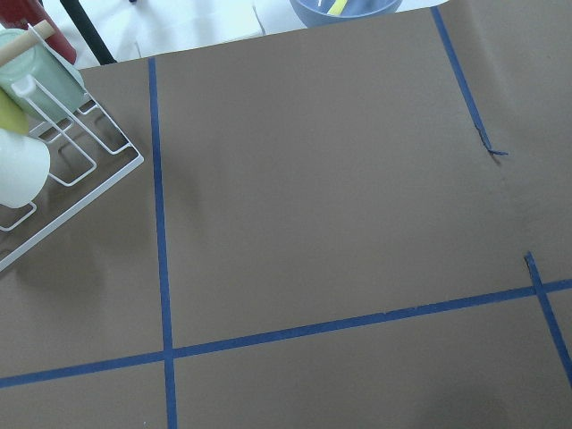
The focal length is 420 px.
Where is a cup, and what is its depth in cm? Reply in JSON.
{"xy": [24, 155], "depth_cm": 40.2}
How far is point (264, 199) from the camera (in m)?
0.495
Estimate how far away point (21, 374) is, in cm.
44.6
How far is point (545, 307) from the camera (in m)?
0.433
